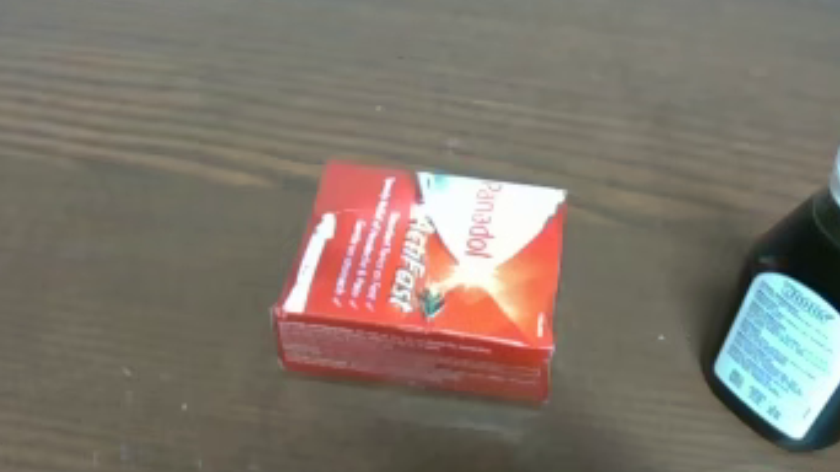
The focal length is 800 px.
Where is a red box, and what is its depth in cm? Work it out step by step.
Location: (418, 306)
Edge pixels: (299, 264), (555, 296)
Size in pixels = √((555 − 299)² + (296 − 264)²) = 258 px
Real size ≈ 8.0 cm
Depth = focal length × real size ÷ size in pixels = 800 × 8.0 ÷ 258 = 24.8 cm
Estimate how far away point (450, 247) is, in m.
0.257
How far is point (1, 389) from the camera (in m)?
0.245
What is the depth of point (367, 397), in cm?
25.5
